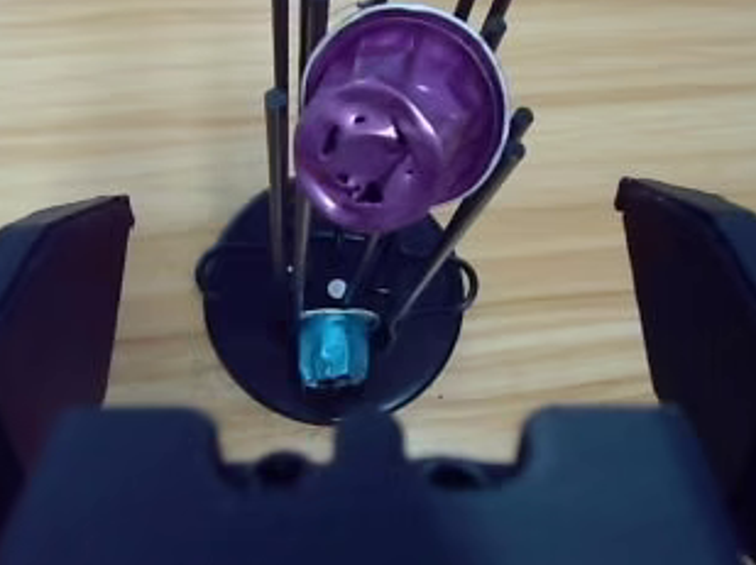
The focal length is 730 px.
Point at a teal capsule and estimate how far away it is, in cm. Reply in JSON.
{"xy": [333, 343], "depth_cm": 23.6}
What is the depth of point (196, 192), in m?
0.32
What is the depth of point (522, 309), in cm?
32.5
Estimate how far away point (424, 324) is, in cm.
31.0
